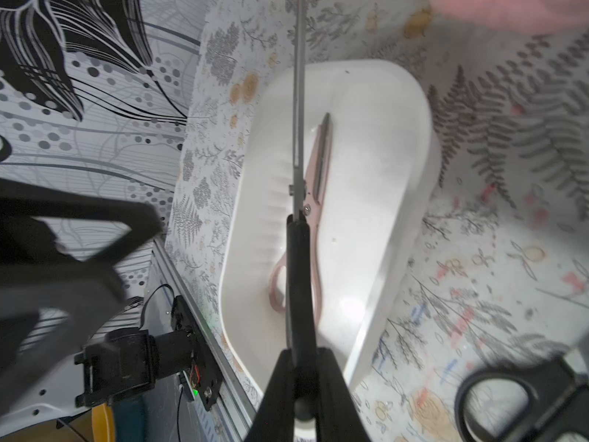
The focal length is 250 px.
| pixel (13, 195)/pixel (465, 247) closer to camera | Pixel (13, 195) |
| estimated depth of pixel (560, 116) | 13 centimetres |
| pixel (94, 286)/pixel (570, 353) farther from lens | Pixel (570, 353) |
